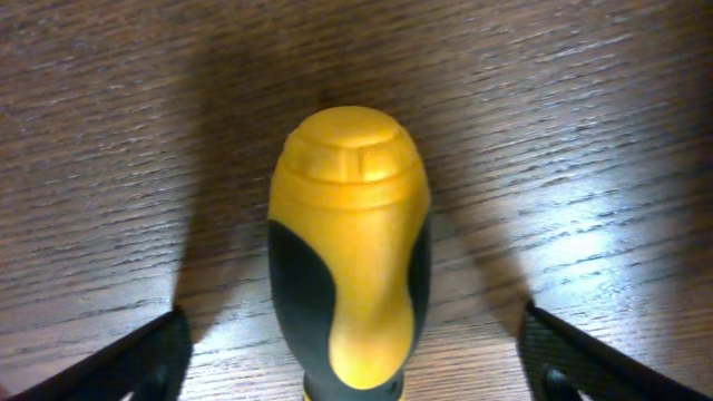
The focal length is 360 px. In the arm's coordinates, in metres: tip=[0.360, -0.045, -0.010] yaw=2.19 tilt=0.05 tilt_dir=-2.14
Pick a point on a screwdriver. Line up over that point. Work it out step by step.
Screwdriver: at (350, 196)
Spot straight below the gripper: (353, 323)
Gap right in the image ≈ 0.000 m
Gap up in the image ≈ 0.049 m
Image right, in the arm's axes = (cos(yaw), sin(yaw)) = (cos(2.19), sin(2.19)) = (-0.580, 0.814)
Image up, in the arm's axes = (-sin(yaw), cos(yaw)) = (-0.814, -0.580)
Move = gap right × image right + gap up × image up = 0.000 × (-0.580, 0.814) + 0.049 × (-0.814, -0.580) = (-0.040, -0.028) m
Goal = tip + move = (0.360, -0.045) + (-0.040, -0.028) = (0.320, -0.073) m
Distance to move = √((-0.040)² + (-0.028)²) = 0.049 m
Lined up before the move (within 0.02 m)? 0.049 ≥ 0.02, so no
